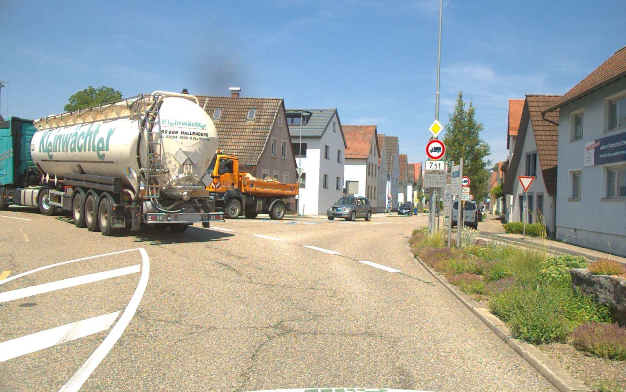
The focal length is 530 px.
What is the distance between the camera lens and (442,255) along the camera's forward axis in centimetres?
1174

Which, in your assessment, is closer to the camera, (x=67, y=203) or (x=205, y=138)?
(x=205, y=138)

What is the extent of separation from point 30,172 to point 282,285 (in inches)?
762

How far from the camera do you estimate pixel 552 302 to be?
5.94m

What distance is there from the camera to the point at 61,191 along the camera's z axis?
19900mm

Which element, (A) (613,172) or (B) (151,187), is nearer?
(B) (151,187)

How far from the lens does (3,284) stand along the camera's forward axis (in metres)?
8.09

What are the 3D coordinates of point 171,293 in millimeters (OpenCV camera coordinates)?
(-2152, 1405, 7758)

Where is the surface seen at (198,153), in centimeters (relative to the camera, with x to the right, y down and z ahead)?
(-315, -100, 1383)

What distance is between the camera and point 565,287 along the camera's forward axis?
649 cm

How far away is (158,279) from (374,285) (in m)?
3.58

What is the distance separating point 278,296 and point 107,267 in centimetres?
399

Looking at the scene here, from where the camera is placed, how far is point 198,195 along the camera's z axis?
14606 millimetres

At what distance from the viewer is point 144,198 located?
13598mm

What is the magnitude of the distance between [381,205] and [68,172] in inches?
2434

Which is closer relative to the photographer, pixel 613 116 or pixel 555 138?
pixel 613 116

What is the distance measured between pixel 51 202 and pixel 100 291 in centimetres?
1533

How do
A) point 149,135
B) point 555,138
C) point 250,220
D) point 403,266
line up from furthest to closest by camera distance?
point 555,138
point 250,220
point 149,135
point 403,266

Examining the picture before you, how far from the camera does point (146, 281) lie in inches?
339

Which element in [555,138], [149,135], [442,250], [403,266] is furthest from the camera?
[555,138]

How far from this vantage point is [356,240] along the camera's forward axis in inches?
678

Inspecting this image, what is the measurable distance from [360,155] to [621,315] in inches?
2438

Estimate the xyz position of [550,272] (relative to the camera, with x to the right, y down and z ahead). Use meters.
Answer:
(3.12, 1.02, 7.08)
